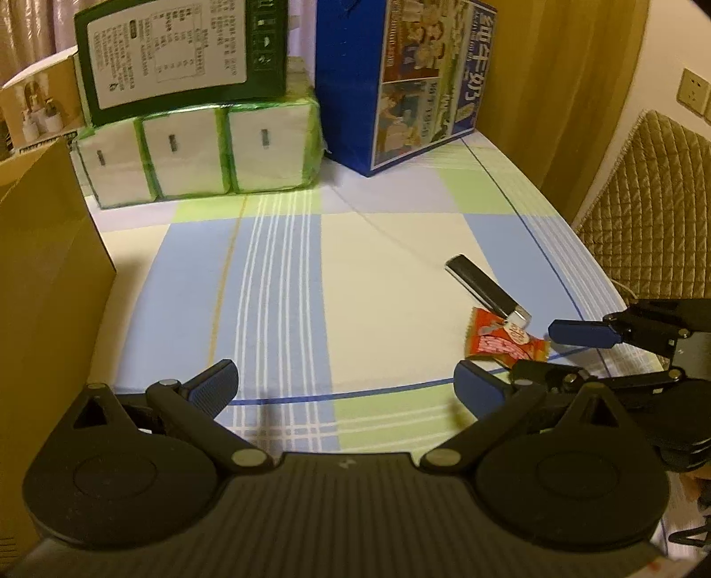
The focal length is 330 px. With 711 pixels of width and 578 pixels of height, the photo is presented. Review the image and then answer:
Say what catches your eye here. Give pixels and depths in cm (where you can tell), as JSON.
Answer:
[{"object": "packet", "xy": [505, 340], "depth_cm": 20.2}, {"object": "ochre curtain", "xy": [556, 89], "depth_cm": 48.8}, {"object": "tall blue illustrated carton", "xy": [400, 85], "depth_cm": 30.0}, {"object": "white printed label", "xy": [178, 49], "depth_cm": 20.3}, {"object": "brown cardboard box wall", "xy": [49, 285]}]

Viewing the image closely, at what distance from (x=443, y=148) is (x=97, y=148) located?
1.425 ft

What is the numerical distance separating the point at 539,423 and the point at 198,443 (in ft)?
0.29

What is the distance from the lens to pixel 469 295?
0.25 m

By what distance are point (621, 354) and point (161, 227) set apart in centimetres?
44.3

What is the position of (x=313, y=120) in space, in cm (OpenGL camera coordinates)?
(-3.0, 14.6, -27.7)

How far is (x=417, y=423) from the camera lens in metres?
0.18

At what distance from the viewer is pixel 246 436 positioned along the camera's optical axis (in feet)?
0.55

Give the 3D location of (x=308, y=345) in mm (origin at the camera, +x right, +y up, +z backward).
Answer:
(-24, -41, -211)

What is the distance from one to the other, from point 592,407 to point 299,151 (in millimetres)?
299

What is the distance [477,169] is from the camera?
0.40 m

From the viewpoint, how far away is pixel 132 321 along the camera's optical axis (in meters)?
0.21

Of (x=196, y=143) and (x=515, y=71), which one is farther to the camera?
(x=515, y=71)

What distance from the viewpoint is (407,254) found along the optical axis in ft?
0.90

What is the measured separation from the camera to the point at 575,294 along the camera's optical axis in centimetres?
25.8

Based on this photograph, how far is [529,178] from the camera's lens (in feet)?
2.14

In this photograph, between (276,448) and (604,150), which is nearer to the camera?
(276,448)

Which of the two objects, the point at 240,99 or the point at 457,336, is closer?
the point at 457,336
